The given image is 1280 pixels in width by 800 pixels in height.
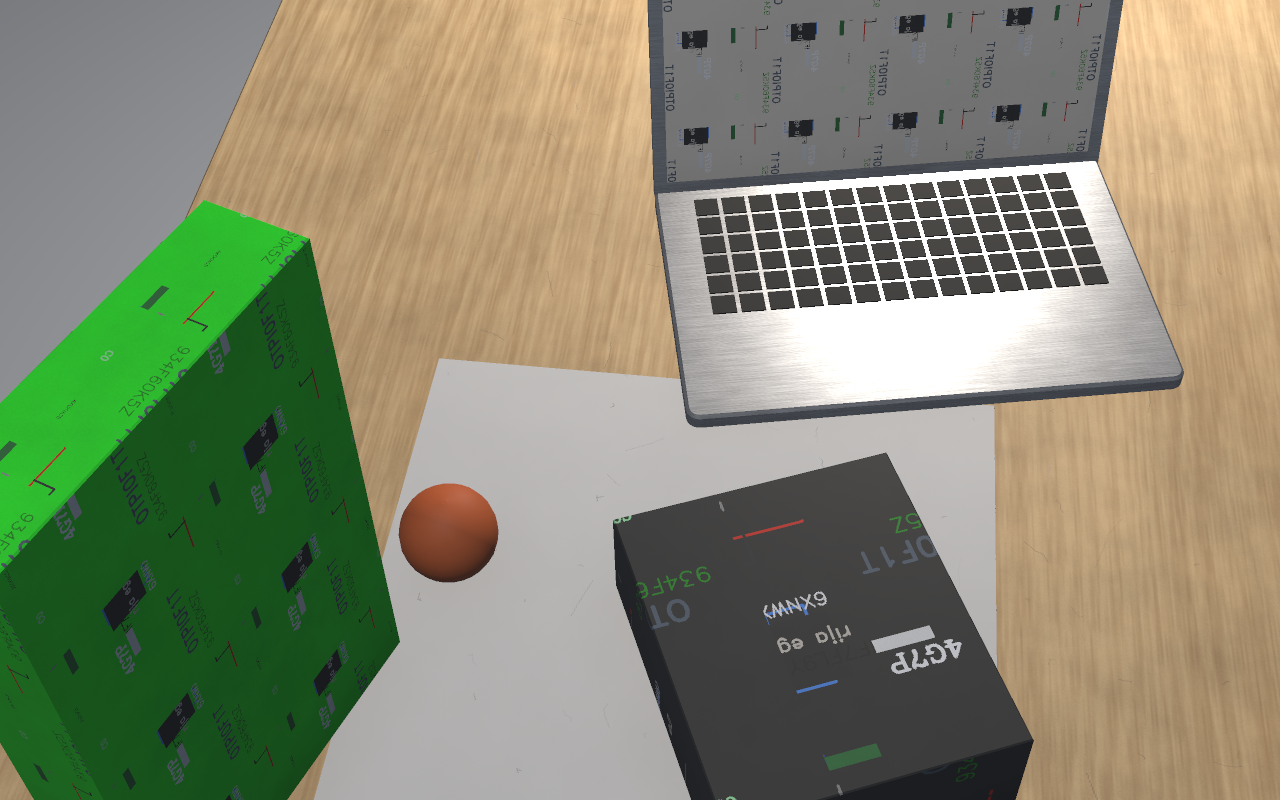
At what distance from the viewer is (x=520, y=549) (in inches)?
39.19

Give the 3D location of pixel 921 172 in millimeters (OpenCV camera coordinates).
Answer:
(198, -160, 1190)

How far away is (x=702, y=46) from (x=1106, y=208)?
0.991 ft

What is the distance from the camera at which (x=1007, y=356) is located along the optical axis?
107.4cm

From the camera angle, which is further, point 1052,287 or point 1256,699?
point 1052,287

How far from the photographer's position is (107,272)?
2312 mm

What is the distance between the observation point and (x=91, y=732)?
69.7cm

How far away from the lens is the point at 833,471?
0.949m

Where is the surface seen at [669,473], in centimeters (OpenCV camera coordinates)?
(1.8, 4.5, 103.1)

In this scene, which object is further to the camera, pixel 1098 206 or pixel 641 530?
pixel 1098 206

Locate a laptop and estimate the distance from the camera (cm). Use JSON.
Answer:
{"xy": [892, 207], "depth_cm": 116.7}

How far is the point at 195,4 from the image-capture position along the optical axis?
2.718 meters

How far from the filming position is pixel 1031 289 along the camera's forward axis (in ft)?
3.652

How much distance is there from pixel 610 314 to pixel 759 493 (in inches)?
9.05

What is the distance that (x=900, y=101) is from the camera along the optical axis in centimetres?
115.3

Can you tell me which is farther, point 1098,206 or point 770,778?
point 1098,206

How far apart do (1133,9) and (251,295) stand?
2.896ft

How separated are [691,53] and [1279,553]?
48.3cm
